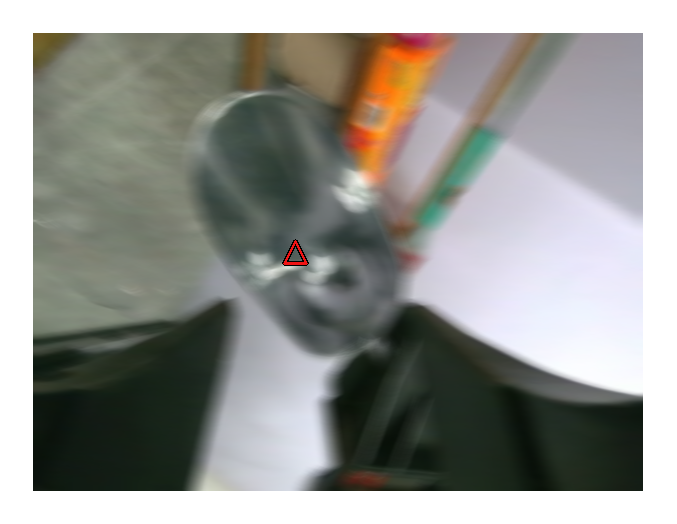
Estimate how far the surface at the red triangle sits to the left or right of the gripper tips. 1.2 cm left
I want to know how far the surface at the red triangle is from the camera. about 15.7 cm
